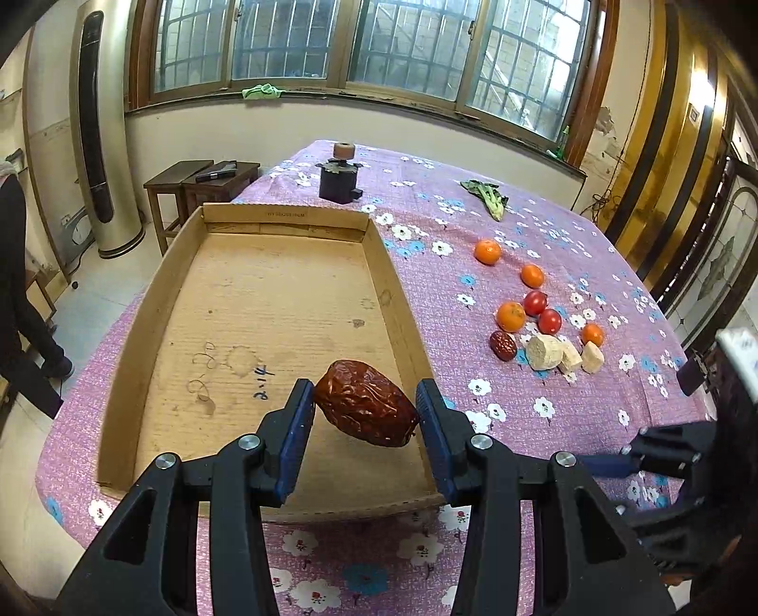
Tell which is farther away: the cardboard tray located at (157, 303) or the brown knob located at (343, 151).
the brown knob
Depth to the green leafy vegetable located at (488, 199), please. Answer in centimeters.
approx. 53.0 centimeters
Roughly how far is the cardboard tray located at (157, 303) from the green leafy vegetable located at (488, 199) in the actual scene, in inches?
approx. 22.9 inches
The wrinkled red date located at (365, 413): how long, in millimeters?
approx. 43 millimeters
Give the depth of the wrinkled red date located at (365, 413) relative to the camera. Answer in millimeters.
approx. 104 millimeters
